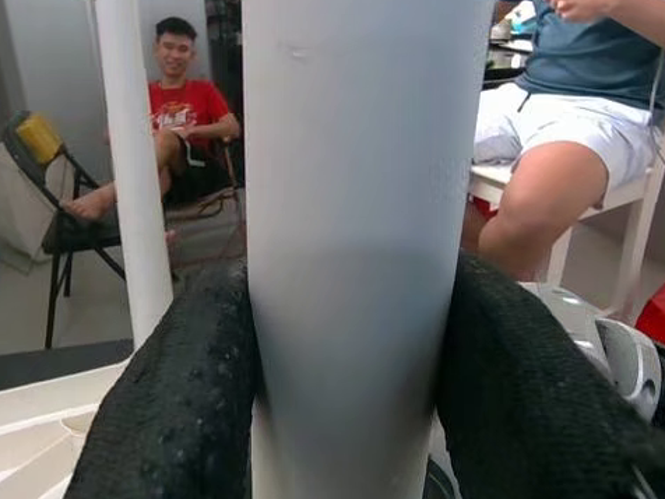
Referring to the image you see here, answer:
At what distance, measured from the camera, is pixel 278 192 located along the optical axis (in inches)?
2.93

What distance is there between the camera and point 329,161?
70mm

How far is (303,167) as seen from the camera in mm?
71

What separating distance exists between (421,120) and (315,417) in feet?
0.15

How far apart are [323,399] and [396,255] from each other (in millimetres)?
24

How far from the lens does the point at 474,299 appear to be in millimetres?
81

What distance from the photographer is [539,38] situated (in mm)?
1245

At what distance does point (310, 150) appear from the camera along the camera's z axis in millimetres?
71

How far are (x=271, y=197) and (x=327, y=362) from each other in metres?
0.02

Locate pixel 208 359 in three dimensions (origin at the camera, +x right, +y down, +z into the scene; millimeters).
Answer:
(-15, 13, 68)

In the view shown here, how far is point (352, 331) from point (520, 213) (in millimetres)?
1029

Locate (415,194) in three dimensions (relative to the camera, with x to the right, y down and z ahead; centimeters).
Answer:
(1.1, -0.7, 7.3)

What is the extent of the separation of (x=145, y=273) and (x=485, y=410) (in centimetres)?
40.3

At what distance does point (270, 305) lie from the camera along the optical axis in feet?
0.27

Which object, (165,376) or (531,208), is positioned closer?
(165,376)

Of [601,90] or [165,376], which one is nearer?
[165,376]

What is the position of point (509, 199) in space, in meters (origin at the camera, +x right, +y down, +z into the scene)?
(0.326, -0.094, 1.069)

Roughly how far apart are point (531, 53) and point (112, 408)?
138.7 cm

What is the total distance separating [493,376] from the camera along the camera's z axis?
0.07 m

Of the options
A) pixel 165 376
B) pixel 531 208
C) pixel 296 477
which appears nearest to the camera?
pixel 165 376

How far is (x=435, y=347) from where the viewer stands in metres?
0.08

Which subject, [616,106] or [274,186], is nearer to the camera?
[274,186]

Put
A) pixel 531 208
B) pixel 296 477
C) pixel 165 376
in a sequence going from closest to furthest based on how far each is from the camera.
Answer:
pixel 165 376, pixel 296 477, pixel 531 208
